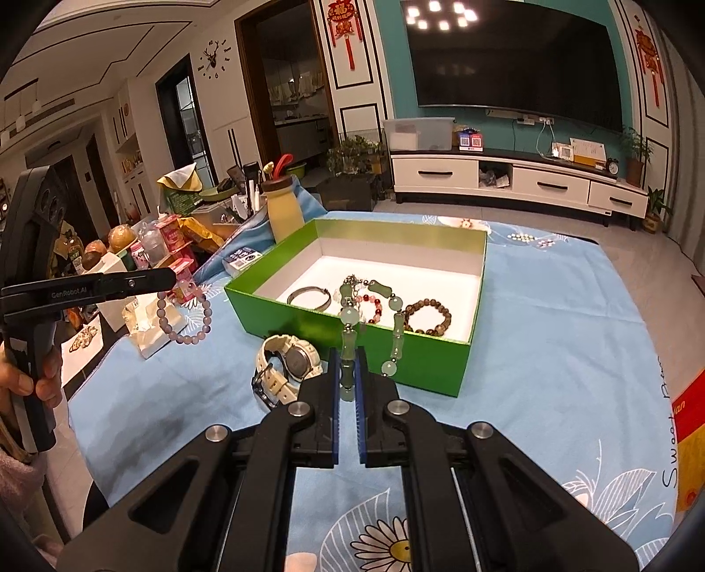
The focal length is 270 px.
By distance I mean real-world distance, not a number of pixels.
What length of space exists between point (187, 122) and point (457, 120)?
3.557 meters

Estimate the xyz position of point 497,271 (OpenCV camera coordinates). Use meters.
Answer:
(0.224, -0.022, 0.364)

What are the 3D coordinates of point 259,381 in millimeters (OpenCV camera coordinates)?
(-82, 87, 228)

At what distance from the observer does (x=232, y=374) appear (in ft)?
0.927

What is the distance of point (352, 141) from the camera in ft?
6.058

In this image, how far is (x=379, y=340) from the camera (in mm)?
220

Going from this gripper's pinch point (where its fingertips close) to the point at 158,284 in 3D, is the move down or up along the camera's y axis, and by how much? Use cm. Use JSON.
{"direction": "up", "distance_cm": 3.7}

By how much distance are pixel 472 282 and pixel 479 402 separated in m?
0.185

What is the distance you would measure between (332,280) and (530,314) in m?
0.283

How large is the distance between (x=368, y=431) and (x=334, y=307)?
0.289 metres

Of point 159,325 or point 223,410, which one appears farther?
point 159,325

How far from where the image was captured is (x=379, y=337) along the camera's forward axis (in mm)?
217

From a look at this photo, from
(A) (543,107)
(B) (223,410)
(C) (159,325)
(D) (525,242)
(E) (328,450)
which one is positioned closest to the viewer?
(E) (328,450)

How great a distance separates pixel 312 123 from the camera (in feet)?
10.775

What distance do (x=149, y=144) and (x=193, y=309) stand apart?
3.774 meters

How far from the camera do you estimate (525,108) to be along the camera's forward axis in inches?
50.49

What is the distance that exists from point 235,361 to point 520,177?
73.28 inches

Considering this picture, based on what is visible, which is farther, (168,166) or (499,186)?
(168,166)

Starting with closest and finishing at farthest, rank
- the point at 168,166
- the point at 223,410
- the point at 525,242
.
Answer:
the point at 223,410
the point at 525,242
the point at 168,166

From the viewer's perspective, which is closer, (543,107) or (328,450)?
(328,450)

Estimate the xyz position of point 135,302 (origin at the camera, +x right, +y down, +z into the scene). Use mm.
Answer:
(-342, 26, 335)

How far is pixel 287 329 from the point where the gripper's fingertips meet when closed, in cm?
16.5

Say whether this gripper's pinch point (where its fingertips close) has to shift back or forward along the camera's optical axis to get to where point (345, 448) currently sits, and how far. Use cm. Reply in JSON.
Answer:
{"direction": "forward", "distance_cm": 6.9}

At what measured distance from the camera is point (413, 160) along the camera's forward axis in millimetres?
1654

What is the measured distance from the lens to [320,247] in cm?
46.7

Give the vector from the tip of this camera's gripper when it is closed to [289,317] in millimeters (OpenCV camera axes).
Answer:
(-59, -6, 135)

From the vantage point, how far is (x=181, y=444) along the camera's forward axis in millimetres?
205
